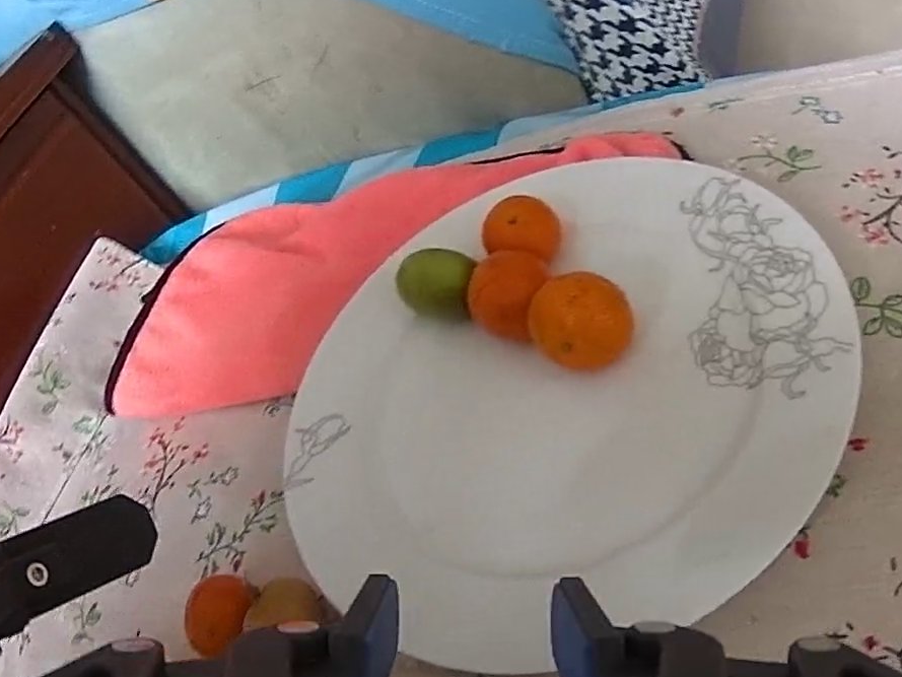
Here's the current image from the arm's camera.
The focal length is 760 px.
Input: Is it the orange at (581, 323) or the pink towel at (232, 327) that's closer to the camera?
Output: Going with the orange.
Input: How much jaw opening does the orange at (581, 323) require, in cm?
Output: 3.5 cm
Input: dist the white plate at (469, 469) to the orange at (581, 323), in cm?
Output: Best guess: 6.2 cm.
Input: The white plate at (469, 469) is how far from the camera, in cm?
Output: I'd estimate 25.5 cm.
